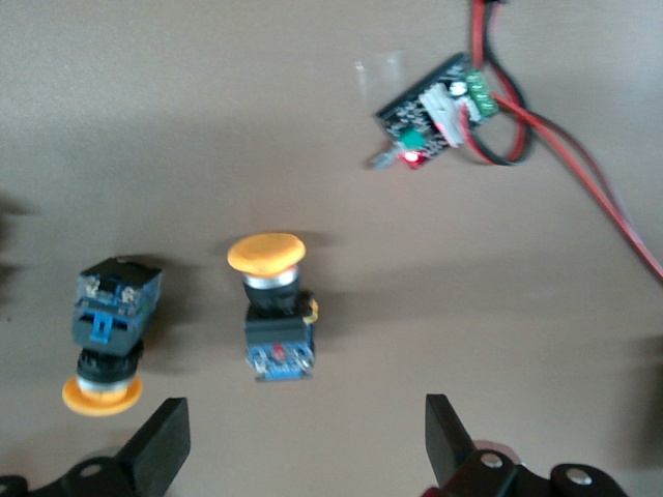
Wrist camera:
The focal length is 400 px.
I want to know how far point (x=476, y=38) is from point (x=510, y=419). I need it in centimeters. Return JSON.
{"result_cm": 23.9}

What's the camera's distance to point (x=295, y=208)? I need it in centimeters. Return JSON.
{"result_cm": 21.8}

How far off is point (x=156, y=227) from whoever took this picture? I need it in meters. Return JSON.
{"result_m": 0.219}

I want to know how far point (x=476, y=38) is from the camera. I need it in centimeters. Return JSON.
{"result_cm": 18.8}

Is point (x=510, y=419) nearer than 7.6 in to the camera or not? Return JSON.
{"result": false}

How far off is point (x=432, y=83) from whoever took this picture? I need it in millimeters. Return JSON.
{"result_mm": 189}

